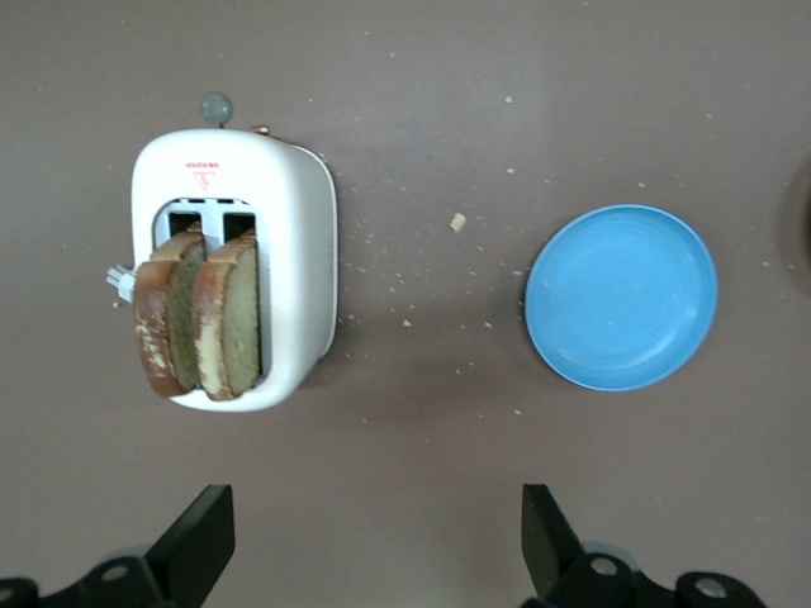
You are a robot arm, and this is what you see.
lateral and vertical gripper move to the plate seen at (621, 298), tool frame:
right 23.7 cm and up 4.2 cm
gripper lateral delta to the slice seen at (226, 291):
left 10.7 cm
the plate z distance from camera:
52.6 cm
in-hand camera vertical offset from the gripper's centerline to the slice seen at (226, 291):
up 6.0 cm
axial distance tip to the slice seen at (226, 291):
15.3 cm
